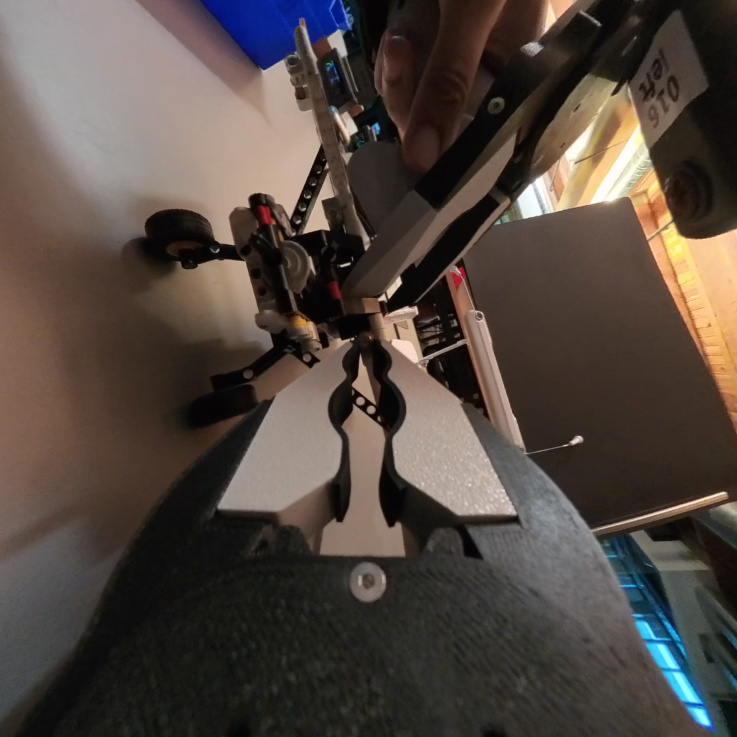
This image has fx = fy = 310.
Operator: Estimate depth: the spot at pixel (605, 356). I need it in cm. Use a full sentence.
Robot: The estimated depth of the spot at pixel (605, 356) from the camera is 43.8 cm.
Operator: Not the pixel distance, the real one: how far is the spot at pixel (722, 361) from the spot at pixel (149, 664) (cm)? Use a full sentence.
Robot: The segment joining the spot at pixel (722, 361) and the spot at pixel (149, 664) has a length of 570.4 cm.
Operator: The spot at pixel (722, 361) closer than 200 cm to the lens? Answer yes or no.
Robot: No.
